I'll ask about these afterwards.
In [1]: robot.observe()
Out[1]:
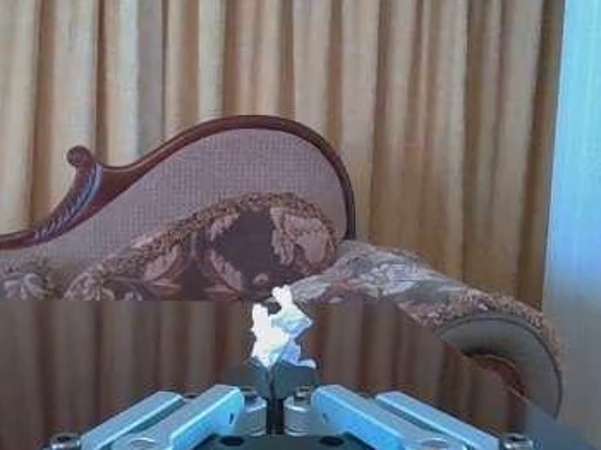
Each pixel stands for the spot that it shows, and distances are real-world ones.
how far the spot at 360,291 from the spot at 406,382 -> 2.9 feet.
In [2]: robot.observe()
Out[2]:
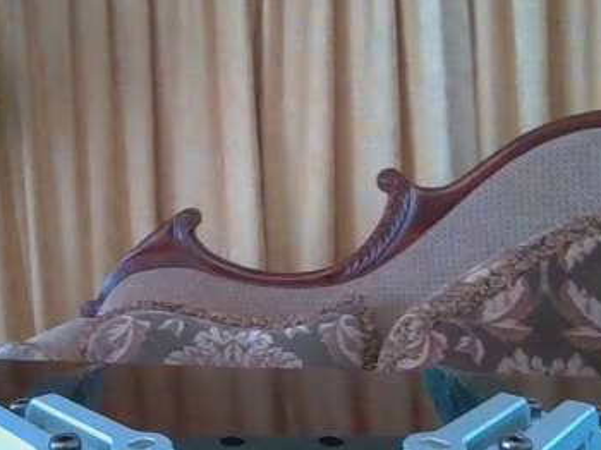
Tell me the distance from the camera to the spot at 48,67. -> 8.1 feet.
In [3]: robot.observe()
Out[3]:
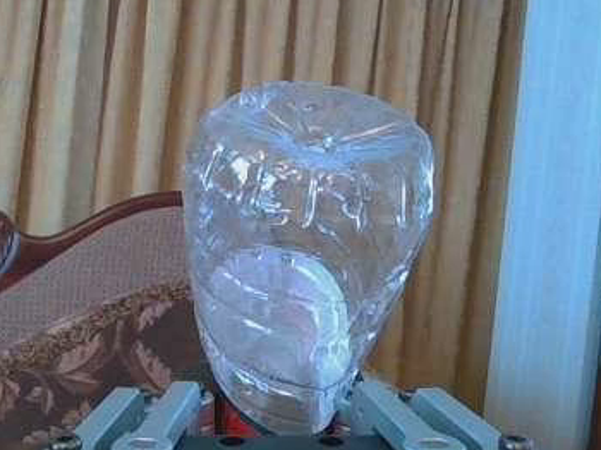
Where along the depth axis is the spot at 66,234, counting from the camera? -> 5.6 feet.
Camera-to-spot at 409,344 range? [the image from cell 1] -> 2.2 feet.
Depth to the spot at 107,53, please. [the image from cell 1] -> 7.7 feet.
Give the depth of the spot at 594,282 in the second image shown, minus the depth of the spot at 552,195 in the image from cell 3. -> -2.1 feet.
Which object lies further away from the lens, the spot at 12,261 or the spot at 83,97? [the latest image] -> The spot at 83,97.
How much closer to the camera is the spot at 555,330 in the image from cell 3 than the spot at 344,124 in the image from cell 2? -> 1.1 feet.
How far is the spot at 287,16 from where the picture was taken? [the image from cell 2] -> 7.6 feet.
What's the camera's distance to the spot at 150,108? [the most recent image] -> 7.4 feet.
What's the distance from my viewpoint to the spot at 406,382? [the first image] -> 1.9 feet.
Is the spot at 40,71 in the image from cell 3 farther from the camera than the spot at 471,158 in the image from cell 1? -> No.
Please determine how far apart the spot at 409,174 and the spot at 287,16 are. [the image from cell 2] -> 2.2 feet.
